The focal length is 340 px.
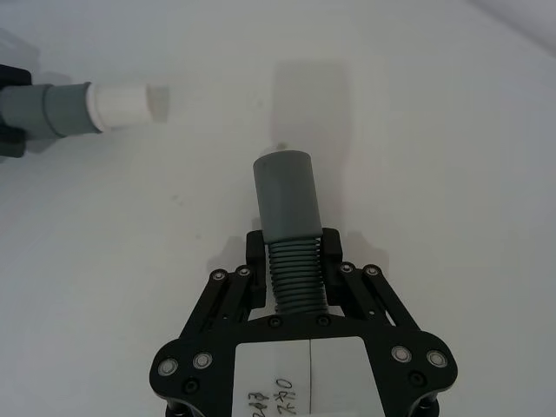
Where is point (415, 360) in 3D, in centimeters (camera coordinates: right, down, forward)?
(4.1, 4.5, 10.1)

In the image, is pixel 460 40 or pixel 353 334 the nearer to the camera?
pixel 353 334

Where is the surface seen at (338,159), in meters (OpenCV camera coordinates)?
(0.032, -0.027, 0.186)

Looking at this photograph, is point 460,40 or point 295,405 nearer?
point 295,405

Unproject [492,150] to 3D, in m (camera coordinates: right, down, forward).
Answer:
(0.118, -0.032, 0.188)

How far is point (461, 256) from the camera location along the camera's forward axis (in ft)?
0.566

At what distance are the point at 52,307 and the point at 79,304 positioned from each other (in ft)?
0.044

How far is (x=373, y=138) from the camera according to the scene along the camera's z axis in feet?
0.617

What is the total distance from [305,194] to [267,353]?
0.081m

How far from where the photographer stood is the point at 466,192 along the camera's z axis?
0.183m

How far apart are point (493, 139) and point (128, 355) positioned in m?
0.223

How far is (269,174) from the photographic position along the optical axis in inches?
6.55

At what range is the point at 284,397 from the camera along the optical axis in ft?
0.311

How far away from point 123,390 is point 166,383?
0.079m

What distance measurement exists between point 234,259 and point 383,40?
15.2 centimetres

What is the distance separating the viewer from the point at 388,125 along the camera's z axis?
18.9 cm

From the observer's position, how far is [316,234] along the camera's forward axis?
16.2 centimetres

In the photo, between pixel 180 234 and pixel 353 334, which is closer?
pixel 353 334

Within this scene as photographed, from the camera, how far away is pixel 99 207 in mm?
178

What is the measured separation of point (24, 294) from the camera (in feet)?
0.559

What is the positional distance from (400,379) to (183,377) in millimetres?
63
